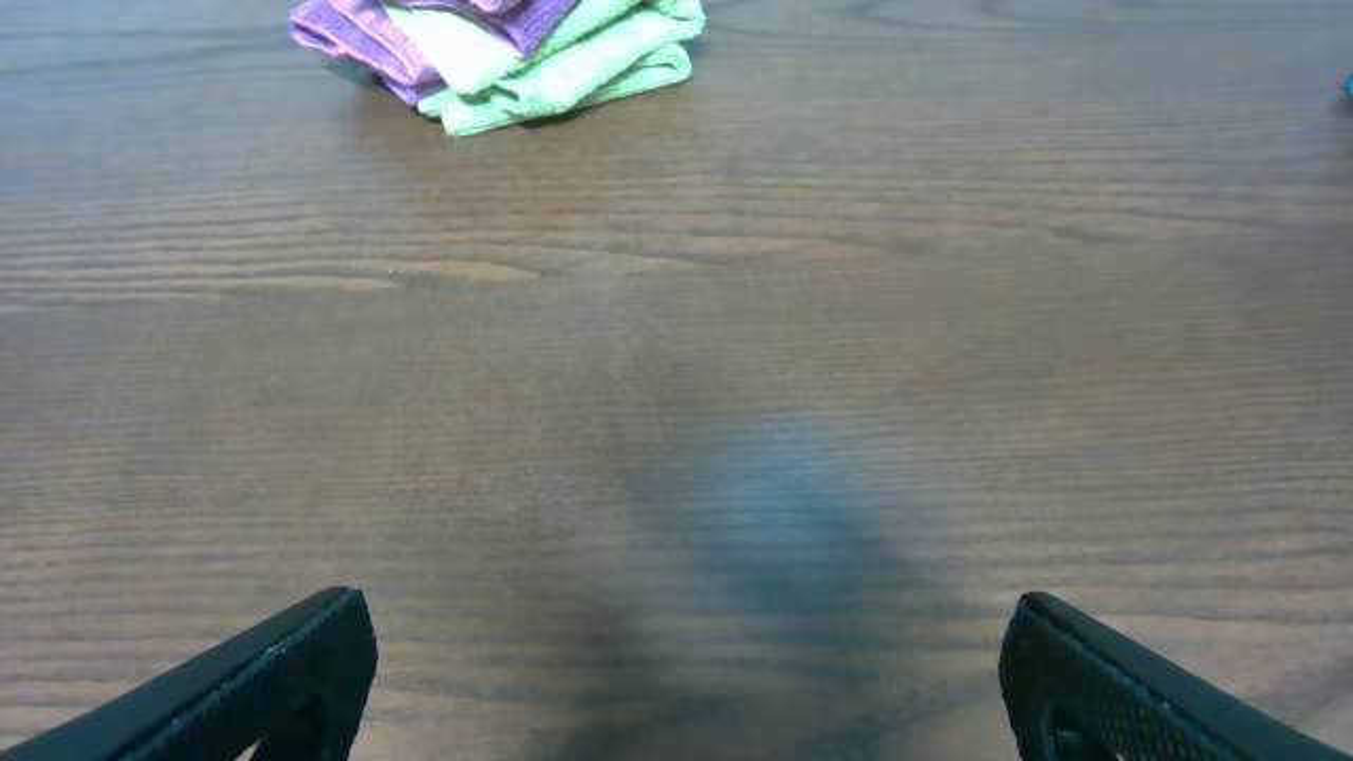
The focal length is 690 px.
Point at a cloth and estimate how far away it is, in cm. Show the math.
Position in the image: (529, 96)
Edges: (437, 117), (687, 55)
Size in pixels = √((687 − 437)² + (117 − 55)²) = 258 px
Actual size ≈ 14.8 cm
Depth = focal length × actual size / size in pixels = 690 × 14.8 / 258 = 39.6 cm
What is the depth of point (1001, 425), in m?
0.25
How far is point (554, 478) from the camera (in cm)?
24.2
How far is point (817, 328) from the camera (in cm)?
28.5
